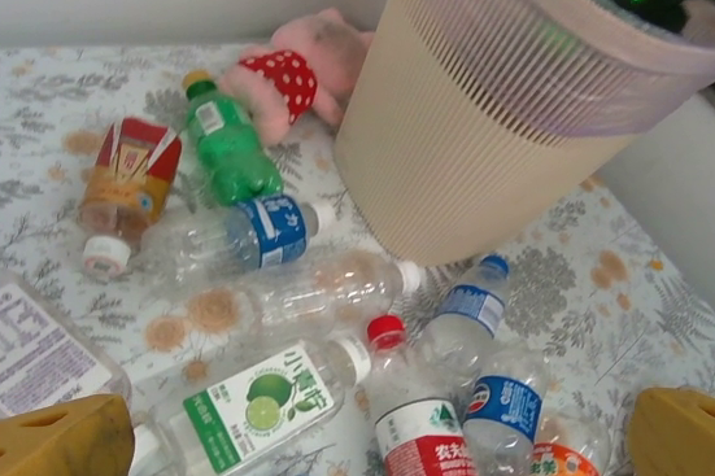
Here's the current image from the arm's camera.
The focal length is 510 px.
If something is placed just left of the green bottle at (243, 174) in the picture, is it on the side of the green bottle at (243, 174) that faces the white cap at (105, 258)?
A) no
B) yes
B) yes
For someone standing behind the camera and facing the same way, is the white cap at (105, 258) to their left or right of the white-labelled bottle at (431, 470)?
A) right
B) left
B) left
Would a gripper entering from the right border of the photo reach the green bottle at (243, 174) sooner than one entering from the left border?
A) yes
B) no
B) no
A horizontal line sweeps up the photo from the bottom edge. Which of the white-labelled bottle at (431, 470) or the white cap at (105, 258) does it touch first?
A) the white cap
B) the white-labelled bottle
B) the white-labelled bottle
